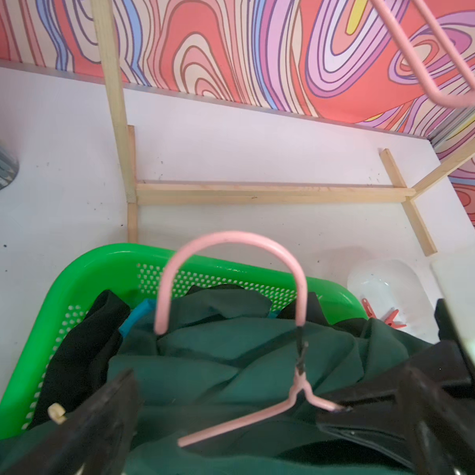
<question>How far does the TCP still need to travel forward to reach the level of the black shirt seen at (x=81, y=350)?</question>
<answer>Along where the gripper points, the separation between its tips and the black shirt seen at (x=81, y=350) is 12.8 cm.</answer>
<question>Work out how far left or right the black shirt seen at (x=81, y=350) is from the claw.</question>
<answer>The lateral move that lines the hand up with the black shirt seen at (x=81, y=350) is 18.7 cm to the left.</answer>
